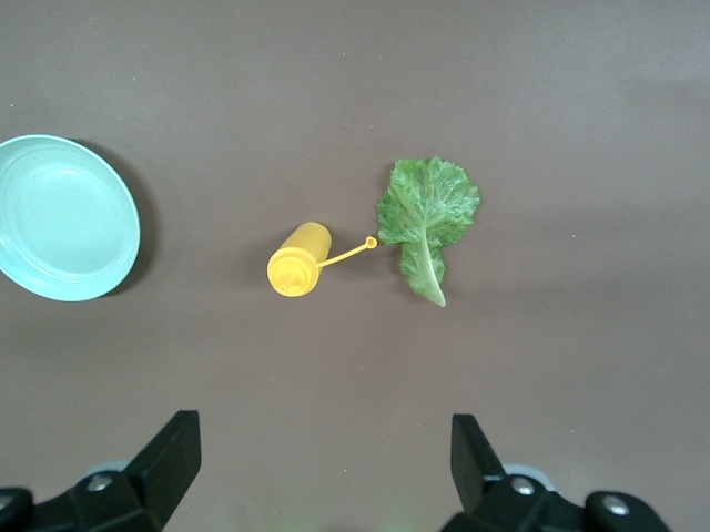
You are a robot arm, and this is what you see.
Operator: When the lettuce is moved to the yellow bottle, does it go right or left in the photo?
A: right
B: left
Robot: B
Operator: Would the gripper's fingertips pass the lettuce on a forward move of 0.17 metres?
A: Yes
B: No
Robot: B
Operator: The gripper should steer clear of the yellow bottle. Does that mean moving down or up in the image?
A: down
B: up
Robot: A
